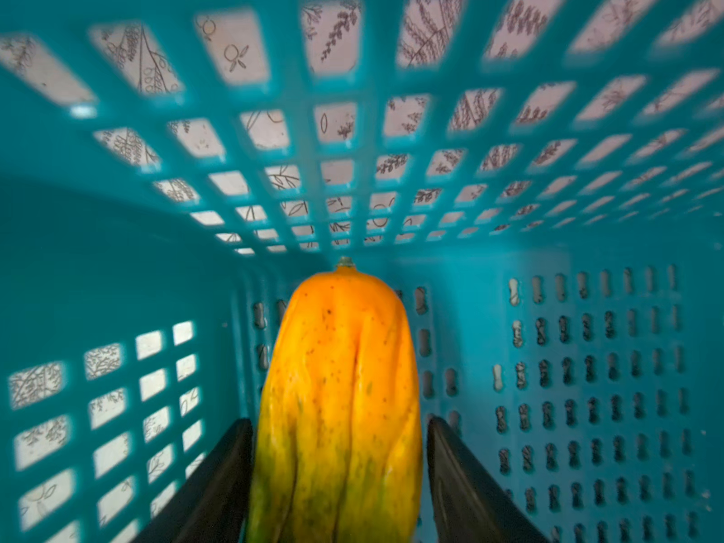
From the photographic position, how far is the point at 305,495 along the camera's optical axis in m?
0.07

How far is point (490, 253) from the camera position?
12.2 cm

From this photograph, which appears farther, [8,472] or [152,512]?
[152,512]

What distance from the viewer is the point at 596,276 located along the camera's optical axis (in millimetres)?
126

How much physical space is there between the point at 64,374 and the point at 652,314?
7.45 inches

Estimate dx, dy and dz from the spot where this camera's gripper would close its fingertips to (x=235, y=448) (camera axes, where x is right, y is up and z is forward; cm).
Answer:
(-2.5, 0.5, -1.6)

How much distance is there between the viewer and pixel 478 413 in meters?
0.12

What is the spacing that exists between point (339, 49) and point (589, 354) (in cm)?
14.9

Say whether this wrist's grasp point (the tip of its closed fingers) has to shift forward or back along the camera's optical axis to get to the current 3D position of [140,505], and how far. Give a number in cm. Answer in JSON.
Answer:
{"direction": "back", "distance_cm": 1.8}

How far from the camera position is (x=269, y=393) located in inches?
3.20

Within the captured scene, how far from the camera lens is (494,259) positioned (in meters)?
0.12

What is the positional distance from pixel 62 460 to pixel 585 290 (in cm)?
16.7

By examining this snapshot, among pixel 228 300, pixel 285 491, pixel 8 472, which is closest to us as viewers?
pixel 8 472

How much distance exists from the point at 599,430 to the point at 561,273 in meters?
0.06

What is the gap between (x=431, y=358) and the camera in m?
0.12

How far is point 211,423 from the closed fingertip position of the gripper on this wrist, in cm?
4.6

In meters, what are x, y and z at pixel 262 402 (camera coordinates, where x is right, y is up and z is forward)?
(-0.028, -0.034, 0.082)

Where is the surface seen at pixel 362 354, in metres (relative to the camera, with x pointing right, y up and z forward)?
(0.000, -0.021, 0.082)

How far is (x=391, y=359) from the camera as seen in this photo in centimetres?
8.4

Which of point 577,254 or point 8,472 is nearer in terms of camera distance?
point 8,472

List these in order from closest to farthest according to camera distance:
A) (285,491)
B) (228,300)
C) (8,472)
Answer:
(8,472) < (285,491) < (228,300)

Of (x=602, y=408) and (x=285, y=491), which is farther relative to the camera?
(x=602, y=408)

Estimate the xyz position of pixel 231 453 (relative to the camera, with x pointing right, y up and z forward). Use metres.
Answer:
(-0.034, -0.043, 0.077)

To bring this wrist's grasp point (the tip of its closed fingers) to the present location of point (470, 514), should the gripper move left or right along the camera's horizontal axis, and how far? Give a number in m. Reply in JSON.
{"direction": "right", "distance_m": 0.031}

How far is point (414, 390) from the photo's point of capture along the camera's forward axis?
0.276ft

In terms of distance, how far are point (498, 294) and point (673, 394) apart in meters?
0.08

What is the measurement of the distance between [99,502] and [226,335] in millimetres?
54
